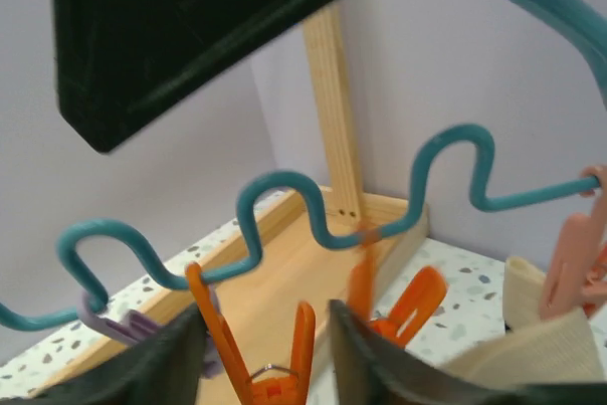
- Work out how far the gripper fingertips are from the pink clip at 570,287. Round it.
- 11cm away.
- What is the fingertip distance to the orange clip at 272,401? Round it.
- Around 3cm, I'd say.
